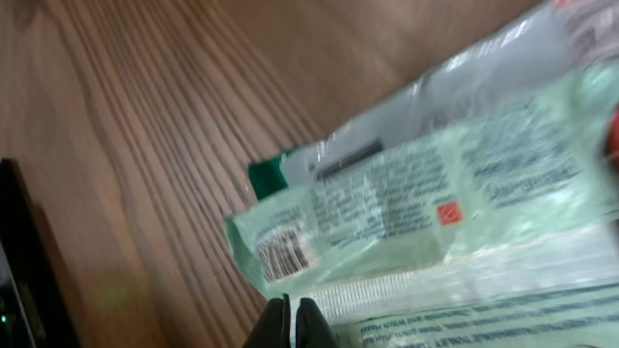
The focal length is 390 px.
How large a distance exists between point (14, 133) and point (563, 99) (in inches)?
15.25

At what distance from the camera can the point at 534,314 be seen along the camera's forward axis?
0.372ft

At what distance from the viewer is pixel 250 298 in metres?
0.185

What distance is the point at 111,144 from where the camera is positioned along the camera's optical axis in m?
0.246

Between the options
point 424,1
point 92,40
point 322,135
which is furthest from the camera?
point 92,40

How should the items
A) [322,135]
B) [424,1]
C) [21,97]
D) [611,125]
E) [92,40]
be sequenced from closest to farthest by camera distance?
[611,125], [424,1], [322,135], [92,40], [21,97]

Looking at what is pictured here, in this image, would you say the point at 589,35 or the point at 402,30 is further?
the point at 402,30

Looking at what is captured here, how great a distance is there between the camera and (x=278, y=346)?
0.224 feet

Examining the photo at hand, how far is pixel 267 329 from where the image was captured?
0.243ft

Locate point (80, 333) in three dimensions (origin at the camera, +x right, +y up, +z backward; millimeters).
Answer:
(-160, -111, -260)

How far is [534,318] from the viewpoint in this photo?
0.114 m

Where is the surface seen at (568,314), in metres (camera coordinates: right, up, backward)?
(0.072, -0.039, -0.110)

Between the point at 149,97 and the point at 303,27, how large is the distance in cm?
11.0

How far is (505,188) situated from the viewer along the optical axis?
0.375 feet

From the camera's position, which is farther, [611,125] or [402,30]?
[402,30]

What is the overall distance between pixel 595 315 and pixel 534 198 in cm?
3.5

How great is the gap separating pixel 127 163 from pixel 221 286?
10.3 cm

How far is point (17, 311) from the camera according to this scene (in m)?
0.248

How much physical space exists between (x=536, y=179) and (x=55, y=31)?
33.5 centimetres

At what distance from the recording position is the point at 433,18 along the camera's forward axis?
0.478 ft

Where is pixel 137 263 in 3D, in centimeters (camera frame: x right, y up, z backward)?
(-10.5, -5.4, -22.9)
